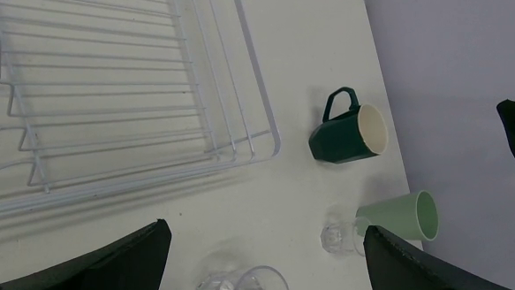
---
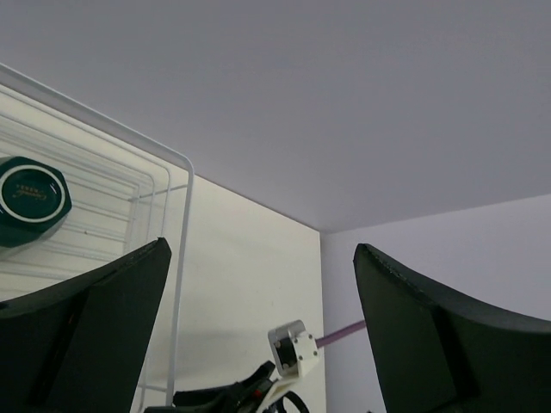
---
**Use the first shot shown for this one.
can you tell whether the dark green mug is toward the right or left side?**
Right

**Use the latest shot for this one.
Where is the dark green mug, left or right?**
Left

